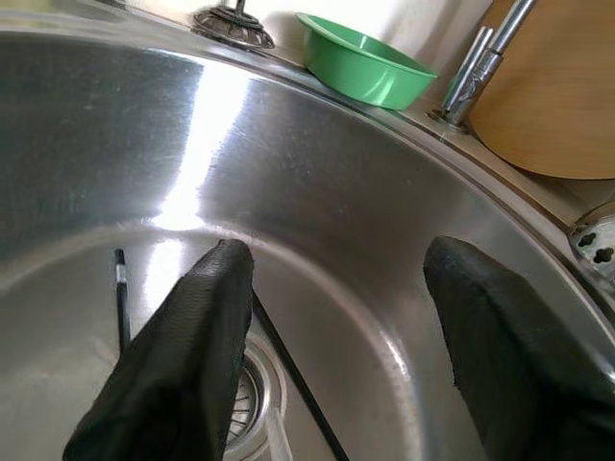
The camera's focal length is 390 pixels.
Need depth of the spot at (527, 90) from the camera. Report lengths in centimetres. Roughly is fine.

It's about 36 centimetres away.

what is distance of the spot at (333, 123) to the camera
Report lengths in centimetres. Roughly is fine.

About 33 centimetres from the camera.

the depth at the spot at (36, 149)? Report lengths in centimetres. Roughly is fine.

It's about 25 centimetres away.

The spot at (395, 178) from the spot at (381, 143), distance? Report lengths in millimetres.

Around 31 millimetres, point to point.

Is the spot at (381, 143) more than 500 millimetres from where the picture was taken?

Nope.

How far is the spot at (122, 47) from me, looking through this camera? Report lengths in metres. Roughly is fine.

I'd say 0.26 metres.

